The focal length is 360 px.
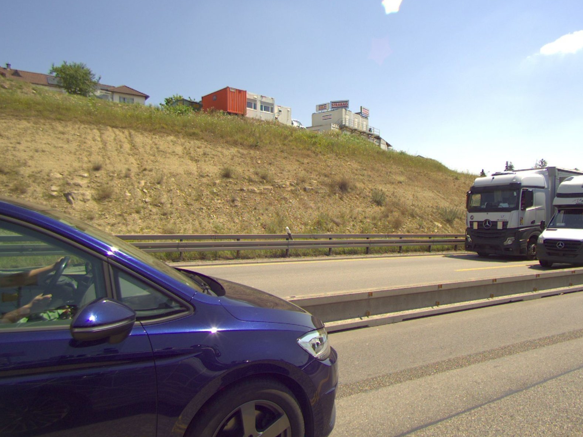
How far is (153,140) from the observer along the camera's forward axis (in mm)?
22160

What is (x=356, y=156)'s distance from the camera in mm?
31059

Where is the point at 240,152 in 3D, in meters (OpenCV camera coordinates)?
(-3.42, -4.23, 24.54)

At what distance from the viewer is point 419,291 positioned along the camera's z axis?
19.0 ft

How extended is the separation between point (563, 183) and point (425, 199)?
565 inches

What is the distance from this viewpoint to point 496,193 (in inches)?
678

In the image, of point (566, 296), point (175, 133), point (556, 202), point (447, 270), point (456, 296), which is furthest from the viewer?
point (175, 133)

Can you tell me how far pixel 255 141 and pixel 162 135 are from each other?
6.38 meters

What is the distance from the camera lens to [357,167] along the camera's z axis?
28.9m

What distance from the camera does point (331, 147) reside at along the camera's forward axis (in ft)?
101

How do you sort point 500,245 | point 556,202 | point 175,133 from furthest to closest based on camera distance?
point 175,133
point 500,245
point 556,202

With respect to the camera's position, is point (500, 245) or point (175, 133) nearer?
point (500, 245)

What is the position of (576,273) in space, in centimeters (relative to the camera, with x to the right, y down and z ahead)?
(676, 124, 850)

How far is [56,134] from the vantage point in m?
19.3

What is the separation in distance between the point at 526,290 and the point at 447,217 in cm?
2021

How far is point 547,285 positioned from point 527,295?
3.17 feet

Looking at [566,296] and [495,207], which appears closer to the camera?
[566,296]

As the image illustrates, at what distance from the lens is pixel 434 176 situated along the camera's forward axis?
33164 mm

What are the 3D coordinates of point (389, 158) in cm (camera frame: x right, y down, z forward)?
(898, -529, 3319)

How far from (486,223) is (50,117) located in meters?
23.3

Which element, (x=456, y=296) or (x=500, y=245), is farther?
(x=500, y=245)

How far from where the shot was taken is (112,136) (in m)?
21.0

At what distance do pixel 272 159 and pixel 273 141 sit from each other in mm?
3044
